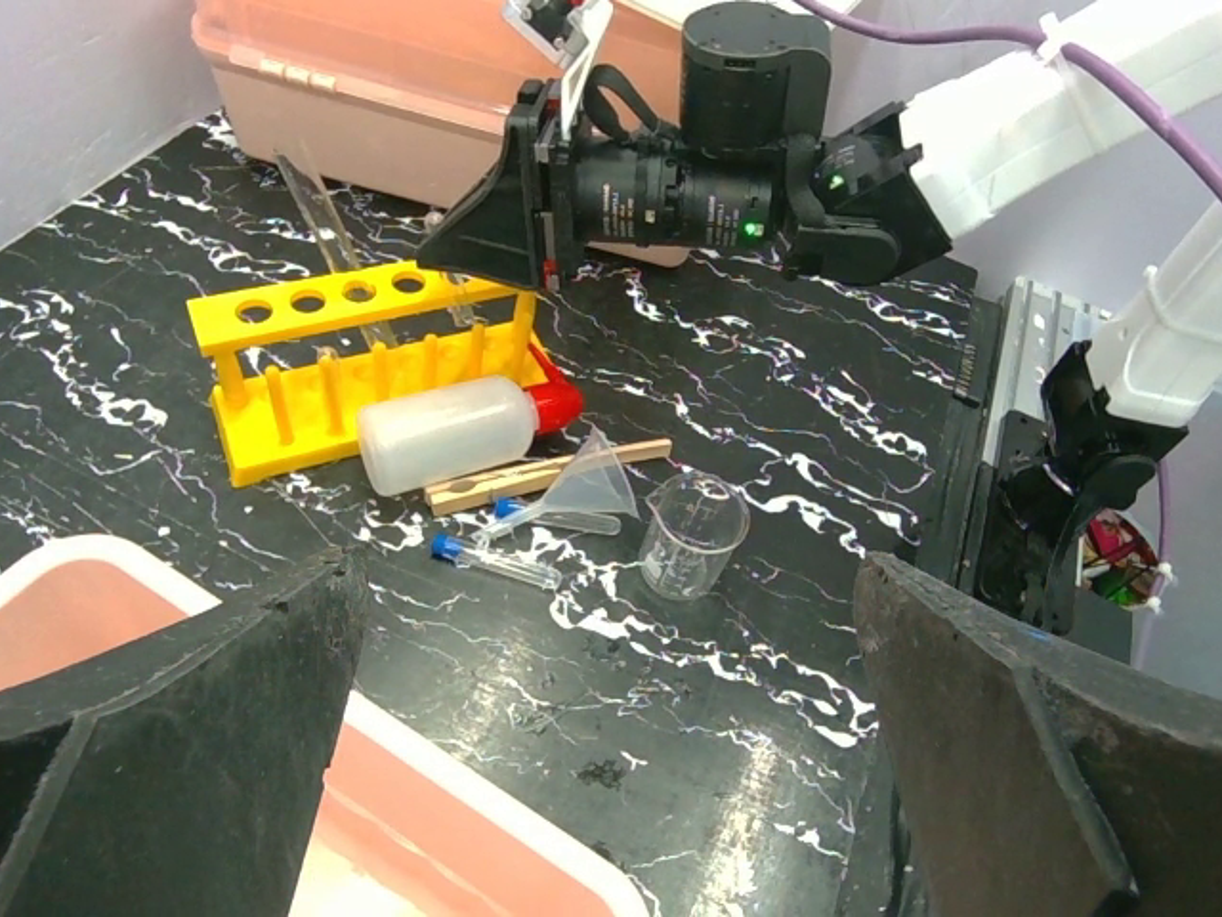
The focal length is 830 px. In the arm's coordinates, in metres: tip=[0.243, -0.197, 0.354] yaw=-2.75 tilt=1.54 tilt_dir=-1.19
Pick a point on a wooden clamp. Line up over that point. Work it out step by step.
Wooden clamp: at (543, 472)
Going straight down, the gripper lands at: (509, 841)
Gap right in the picture ≈ 0.013 m
Gap up in the picture ≈ 0.260 m
Picture right, in the arm's axes = (cos(yaw), sin(yaw)) = (cos(-2.75), sin(-2.75)) = (-0.924, -0.382)
Picture up, in the arm's axes = (-sin(yaw), cos(yaw)) = (0.382, -0.924)
Move = gap right × picture right + gap up × picture up = 0.013 × (-0.924, -0.382) + 0.260 × (0.382, -0.924) = (0.087, -0.245) m
New position = tip + move = (0.243, -0.197) + (0.087, -0.245) = (0.330, -0.442) m
Length of the move = √(0.087² + (-0.245)²) = 0.260 m
Lined up before moving (within 0.02 m)? 0.260 ≥ 0.02, so no
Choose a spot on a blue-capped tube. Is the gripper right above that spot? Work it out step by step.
Blue-capped tube: at (495, 558)
Going straight down, the gripper lands at: (509, 841)
Gap right in the picture ≈ -0.013 m
Gap up in the picture ≈ 0.200 m
Picture right, in the arm's axes = (cos(yaw), sin(yaw)) = (cos(-2.75), sin(-2.75)) = (-0.924, -0.382)
Picture up, in the arm's axes = (-sin(yaw), cos(yaw)) = (0.382, -0.924)
Move = gap right × picture right + gap up × picture up = -0.013 × (-0.924, -0.382) + 0.200 × (0.382, -0.924) = (0.088, -0.180) m
New position = tip + move = (0.243, -0.197) + (0.088, -0.180) = (0.331, -0.377) m
Length of the move = √(0.088² + (-0.180)²) = 0.200 m
Lined up (within 0.02 m)? 0.200 ≥ 0.02, so no
